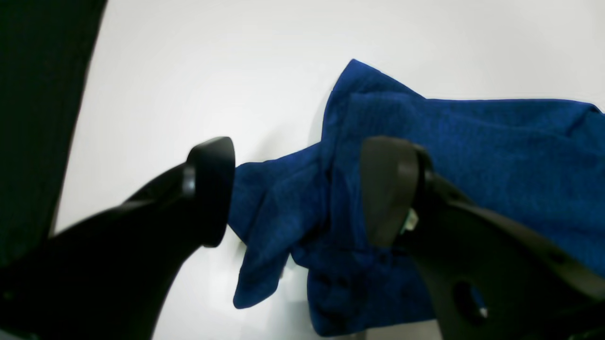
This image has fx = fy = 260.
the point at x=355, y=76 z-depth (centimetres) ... 16.4
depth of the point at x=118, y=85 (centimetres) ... 17.7
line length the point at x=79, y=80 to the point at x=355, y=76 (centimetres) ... 19.0
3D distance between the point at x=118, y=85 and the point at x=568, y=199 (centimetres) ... 30.4
